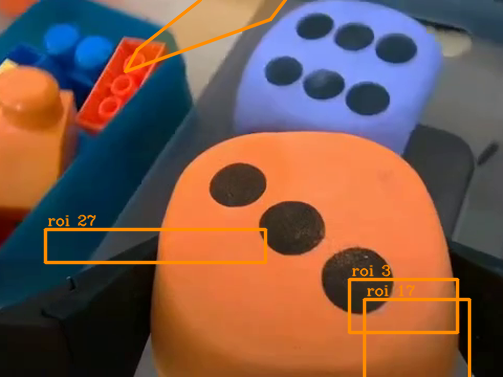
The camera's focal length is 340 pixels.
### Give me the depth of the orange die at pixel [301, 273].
I'd estimate 7.7 cm.

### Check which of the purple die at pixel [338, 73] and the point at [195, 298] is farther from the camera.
The purple die at pixel [338, 73], it's more distant.

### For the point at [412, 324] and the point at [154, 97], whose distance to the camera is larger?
It would be the point at [154, 97].

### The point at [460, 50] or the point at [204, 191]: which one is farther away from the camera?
The point at [460, 50].

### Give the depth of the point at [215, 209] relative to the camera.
It's 8.9 cm away.

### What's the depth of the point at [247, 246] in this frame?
I'd say 8.2 cm.

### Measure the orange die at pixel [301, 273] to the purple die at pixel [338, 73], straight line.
9.6 cm

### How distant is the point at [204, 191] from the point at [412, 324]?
Best guess: 5.9 cm.

